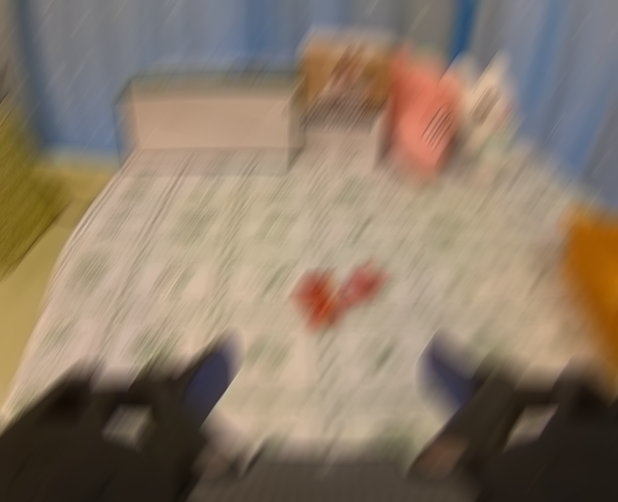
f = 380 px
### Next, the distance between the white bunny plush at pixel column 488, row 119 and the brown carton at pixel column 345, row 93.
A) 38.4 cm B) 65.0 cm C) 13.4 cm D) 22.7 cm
D

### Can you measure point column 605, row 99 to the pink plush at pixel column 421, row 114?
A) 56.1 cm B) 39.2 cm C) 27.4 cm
A

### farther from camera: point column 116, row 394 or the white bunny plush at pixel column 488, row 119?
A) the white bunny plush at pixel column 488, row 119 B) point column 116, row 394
A

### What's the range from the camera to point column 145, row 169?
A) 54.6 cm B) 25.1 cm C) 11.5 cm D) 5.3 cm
A

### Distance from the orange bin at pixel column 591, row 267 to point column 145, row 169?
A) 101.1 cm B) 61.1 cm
B

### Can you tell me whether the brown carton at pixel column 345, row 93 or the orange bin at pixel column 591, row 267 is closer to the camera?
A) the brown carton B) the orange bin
B

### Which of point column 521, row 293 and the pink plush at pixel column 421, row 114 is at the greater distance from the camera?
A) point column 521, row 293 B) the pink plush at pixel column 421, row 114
B

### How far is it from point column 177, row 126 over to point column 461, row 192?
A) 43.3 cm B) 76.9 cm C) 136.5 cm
A

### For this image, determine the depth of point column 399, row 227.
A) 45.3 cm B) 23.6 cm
A

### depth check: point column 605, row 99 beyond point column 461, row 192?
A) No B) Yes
B

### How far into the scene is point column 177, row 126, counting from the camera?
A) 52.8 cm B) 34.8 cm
A

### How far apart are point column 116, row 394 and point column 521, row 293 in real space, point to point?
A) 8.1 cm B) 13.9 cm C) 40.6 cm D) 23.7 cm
C

